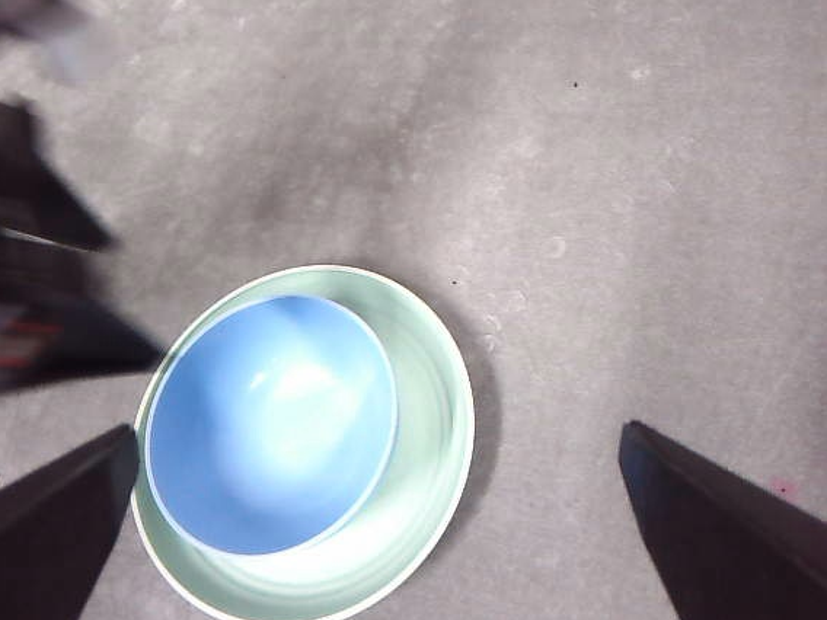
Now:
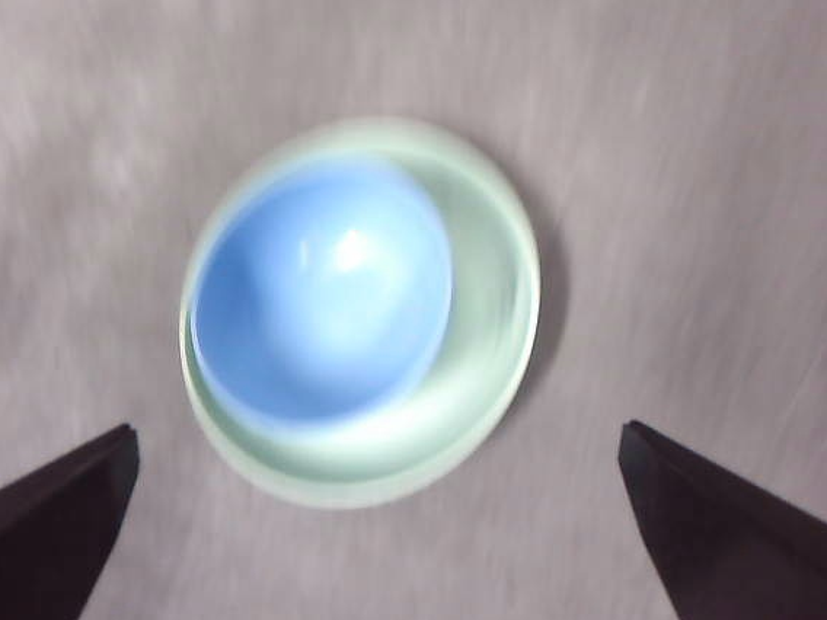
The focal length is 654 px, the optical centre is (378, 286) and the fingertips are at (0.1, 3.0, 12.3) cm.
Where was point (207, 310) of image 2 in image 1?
[160, 435]
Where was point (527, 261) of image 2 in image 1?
[463, 388]
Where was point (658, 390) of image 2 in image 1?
[585, 516]
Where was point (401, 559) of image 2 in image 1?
out of view
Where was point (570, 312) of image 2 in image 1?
[502, 439]
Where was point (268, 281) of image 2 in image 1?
[221, 409]
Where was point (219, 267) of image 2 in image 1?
[174, 393]
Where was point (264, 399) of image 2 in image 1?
[211, 525]
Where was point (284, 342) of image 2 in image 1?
[233, 471]
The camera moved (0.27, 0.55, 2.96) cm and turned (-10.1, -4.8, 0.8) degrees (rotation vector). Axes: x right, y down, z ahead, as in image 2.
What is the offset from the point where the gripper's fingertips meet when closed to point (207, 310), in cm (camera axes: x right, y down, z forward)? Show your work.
Same point in image 1: (160, 435)
Lens distortion: small, but there's too little parallax to triangulate reliably
Depth ≈ 34.1 cm
Right of the camera = (x − centre x) × depth / focal length = (207 − 378) × 34.1 / 654 = -8.9 cm
Down from the camera = (y − centre y) × depth / focal length = (310 − 286) × 34.1 / 654 = 1.3 cm
Offset = (right, down, depth) − fingertips = (-8.9, 1.3, 34.1) − (0.1, 3.0, 12.3) = (-9.0, -1.7, 21.8) cm
Would the fingertips close on that exact spot? no
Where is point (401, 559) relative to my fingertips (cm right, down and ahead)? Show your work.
Same point in image 1: out of view, so can't triangulate
Depth ≈ 31.8 cm
Right of the camera = (x − centre x) × depth / focal length = (401 − 378) × 31.8 / 654 = 1.1 cm
Down from the camera = (y − centre y) × depth / focal length = (559 − 286) × 31.8 / 654 = 13.3 cm
Offset = (right, down, depth) − fingertips = (1.1, 13.3, 31.8) − (0.1, 3.0, 12.3) = (1.0, 10.3, 19.5) cm
Would the fingertips close on that exact spot? no
